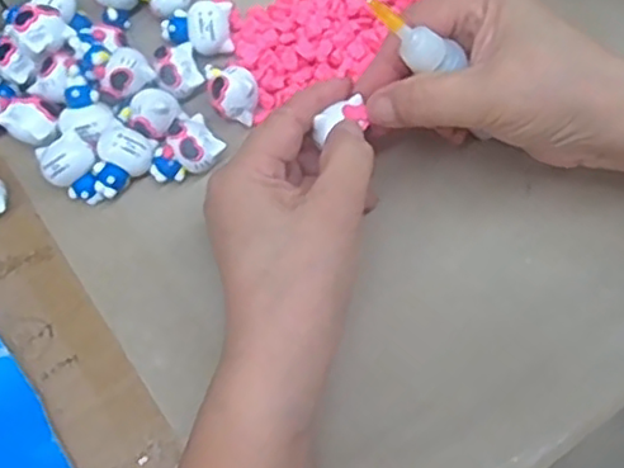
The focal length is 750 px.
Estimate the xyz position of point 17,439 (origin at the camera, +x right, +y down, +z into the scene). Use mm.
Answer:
(-127, 88, 325)

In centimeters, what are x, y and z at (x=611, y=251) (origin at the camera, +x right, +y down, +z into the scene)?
(14.0, 0.8, 35.0)

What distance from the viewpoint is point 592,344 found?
1.111 ft

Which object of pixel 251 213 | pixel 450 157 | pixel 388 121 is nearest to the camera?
pixel 251 213

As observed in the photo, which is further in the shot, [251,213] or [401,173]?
[401,173]

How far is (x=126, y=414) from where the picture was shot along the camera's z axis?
332 mm

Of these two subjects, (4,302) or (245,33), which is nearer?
(4,302)

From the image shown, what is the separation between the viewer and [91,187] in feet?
1.158

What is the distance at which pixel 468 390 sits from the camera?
33.5 centimetres

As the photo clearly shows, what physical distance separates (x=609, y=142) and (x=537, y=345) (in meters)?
0.096

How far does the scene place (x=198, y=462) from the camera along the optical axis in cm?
27.7

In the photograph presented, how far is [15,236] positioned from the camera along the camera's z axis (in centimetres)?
35.7

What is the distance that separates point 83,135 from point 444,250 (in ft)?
0.584

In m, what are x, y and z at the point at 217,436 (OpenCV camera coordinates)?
(-0.035, 0.075, 0.277)

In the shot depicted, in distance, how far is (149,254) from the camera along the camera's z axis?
35.0 cm

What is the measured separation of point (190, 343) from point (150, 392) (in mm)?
28

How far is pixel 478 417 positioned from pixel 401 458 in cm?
3.9

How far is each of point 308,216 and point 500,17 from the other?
0.377ft

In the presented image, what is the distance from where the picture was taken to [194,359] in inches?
13.30

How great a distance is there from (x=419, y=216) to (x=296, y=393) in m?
0.115

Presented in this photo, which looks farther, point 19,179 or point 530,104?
point 19,179

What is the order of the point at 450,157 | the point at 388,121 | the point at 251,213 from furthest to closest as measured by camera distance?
the point at 450,157, the point at 388,121, the point at 251,213

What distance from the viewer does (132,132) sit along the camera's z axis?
356 mm
